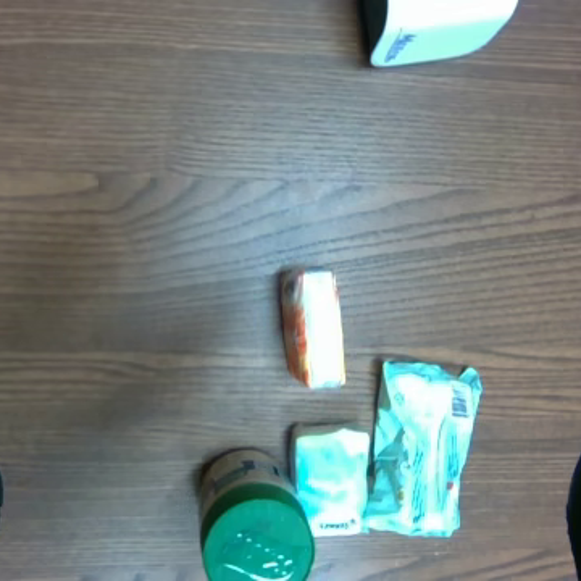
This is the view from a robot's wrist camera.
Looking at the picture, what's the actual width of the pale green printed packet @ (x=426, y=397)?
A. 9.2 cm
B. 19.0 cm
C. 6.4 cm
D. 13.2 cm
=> C
